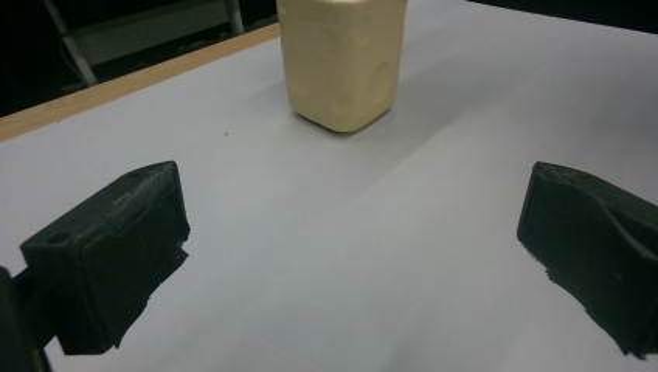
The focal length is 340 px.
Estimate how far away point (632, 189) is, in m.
0.24
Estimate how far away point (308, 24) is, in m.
0.24
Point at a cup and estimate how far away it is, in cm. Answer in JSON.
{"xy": [342, 58], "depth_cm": 24.4}
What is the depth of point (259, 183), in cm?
25.9
